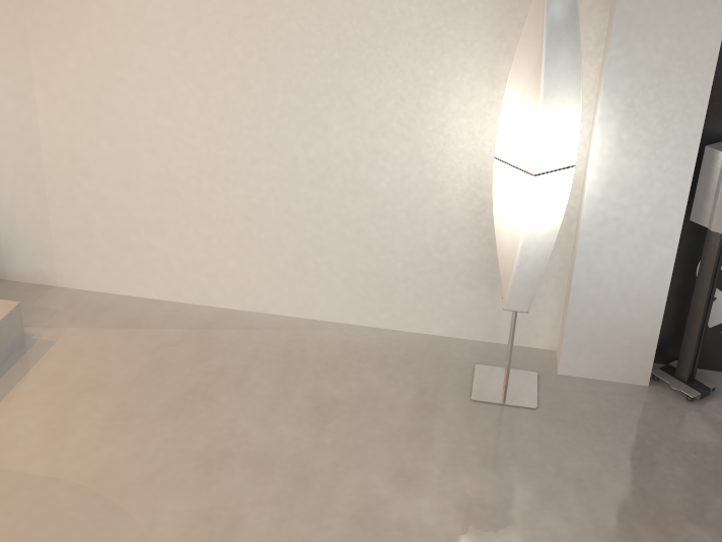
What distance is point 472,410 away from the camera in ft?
12.4

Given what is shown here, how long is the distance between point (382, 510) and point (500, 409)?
805mm

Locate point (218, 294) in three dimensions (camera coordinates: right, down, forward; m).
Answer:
(-0.70, 0.12, 4.44)

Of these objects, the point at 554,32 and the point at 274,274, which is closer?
the point at 554,32

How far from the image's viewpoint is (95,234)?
4409mm

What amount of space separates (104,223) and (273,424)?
142 centimetres

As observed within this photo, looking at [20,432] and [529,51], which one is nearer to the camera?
[529,51]

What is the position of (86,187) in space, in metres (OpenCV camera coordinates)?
(-1.31, -0.40, 4.30)

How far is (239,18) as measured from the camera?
12.4 feet

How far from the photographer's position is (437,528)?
3.17m

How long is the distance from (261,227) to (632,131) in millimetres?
1733

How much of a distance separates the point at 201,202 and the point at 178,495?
1.48 m

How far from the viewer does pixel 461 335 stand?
169 inches

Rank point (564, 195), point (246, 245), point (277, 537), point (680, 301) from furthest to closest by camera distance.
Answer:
point (246, 245), point (680, 301), point (564, 195), point (277, 537)

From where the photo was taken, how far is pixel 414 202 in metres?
4.02

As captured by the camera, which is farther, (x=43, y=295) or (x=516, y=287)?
(x=43, y=295)

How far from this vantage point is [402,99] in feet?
12.5

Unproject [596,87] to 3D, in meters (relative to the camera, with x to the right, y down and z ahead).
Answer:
(0.97, -0.75, 3.65)

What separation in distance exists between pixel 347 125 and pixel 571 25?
1.13 metres

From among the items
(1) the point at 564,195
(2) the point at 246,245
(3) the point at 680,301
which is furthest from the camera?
(2) the point at 246,245

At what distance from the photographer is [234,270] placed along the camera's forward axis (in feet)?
14.3

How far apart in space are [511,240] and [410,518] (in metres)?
1.13

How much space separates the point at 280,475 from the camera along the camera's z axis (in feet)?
11.1
